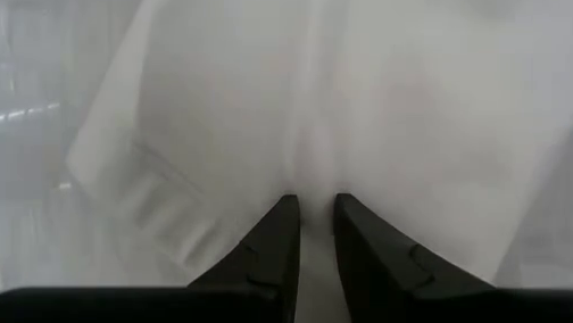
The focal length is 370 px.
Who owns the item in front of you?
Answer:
Can't tell from the photo.
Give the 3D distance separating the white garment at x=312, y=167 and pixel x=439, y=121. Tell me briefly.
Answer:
Looks like 0.039 meters.
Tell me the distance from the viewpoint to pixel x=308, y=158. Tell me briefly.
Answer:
Somewhere near 0.111 meters.
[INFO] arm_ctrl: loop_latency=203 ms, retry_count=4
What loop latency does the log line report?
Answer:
The log line reports a loop latency of 203 ms.
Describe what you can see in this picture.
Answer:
My two dark gripper fingers are over a white, folded piece of fabric lying on a pale, slightly shiny surface, in a rather blurry view.
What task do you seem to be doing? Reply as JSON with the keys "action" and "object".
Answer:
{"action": "grasping or folding", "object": "white fabric"}
